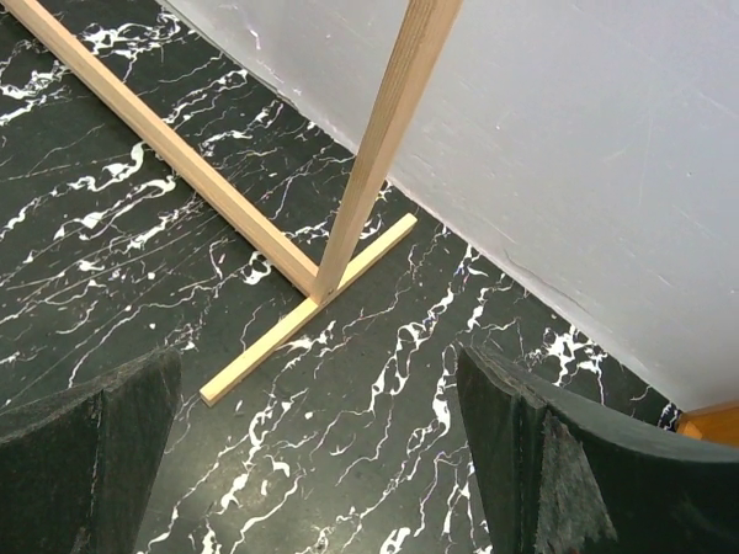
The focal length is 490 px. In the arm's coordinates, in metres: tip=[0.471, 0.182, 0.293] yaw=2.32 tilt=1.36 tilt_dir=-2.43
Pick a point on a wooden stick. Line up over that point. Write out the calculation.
Wooden stick: pixel (209, 184)
Going straight down, the gripper lands at: (263, 475)
Offset right in the picture ~ -0.068 m
Offset up in the picture ~ 0.249 m
Picture right, in the arm's axes = (cos(yaw), sin(yaw)) = (cos(2.32), sin(2.32)) = (-0.681, 0.732)
Picture up, in the arm's axes = (-sin(yaw), cos(yaw)) = (-0.732, -0.681)
Move = offset right * picture right + offset up * picture up = -0.068 * (-0.681, 0.732) + 0.249 * (-0.732, -0.681) = (-0.136, -0.219) m
New position = tip + move = (0.471, 0.182) + (-0.136, -0.219) = (0.335, -0.037) m
Distance to move = sqrt((-0.136)**2 + (-0.219)**2) = 0.258 m
Already lined up (within 0.02 m)? 0.258 >= 0.02, so no
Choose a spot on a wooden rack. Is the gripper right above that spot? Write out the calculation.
Wooden rack: pixel (428, 21)
Going straight down, the gripper lands at: (263, 475)
Offset right in the picture ~ 0.037 m
Offset up in the picture ~ 0.132 m
Picture right, in the arm's axes = (cos(yaw), sin(yaw)) = (cos(2.32), sin(2.32)) = (-0.681, 0.732)
Picture up, in the arm's axes = (-sin(yaw), cos(yaw)) = (-0.732, -0.681)
Move = offset right * picture right + offset up * picture up = 0.037 * (-0.681, 0.732) + 0.132 * (-0.732, -0.681) = (-0.122, -0.063) m
New position = tip + move = (0.471, 0.182) + (-0.122, -0.063) = (0.349, 0.119) m
Distance to move = sqrt((-0.122)**2 + (-0.063)**2) = 0.137 m
Lined up (within 0.02 m)? 0.137 >= 0.02, so no
